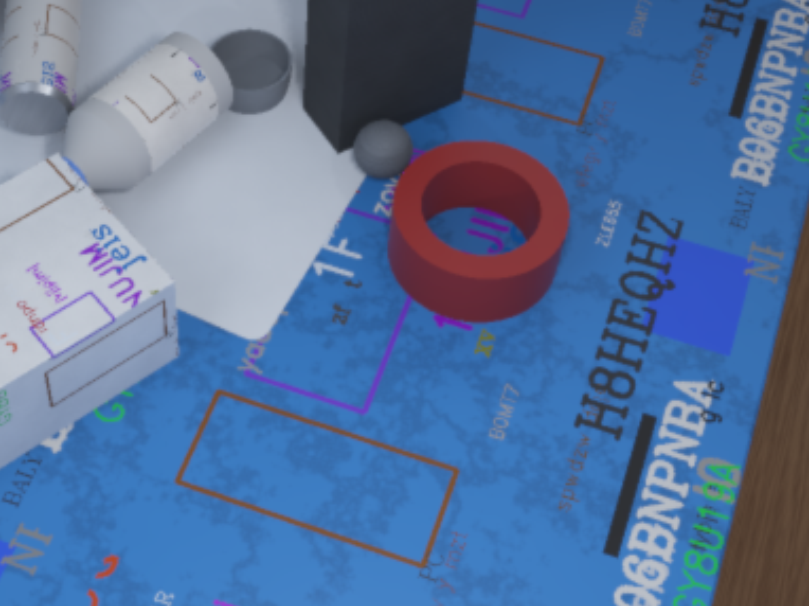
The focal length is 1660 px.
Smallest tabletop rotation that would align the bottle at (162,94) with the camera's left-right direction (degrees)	52 degrees
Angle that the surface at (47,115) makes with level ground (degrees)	90 degrees
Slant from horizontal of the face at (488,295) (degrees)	90 degrees
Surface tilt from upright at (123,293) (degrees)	90 degrees
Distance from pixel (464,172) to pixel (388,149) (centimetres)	5.3 centimeters
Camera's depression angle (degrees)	55 degrees
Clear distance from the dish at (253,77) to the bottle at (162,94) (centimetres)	0.6 centimeters
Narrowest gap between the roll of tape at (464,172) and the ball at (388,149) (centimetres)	1.5 centimeters
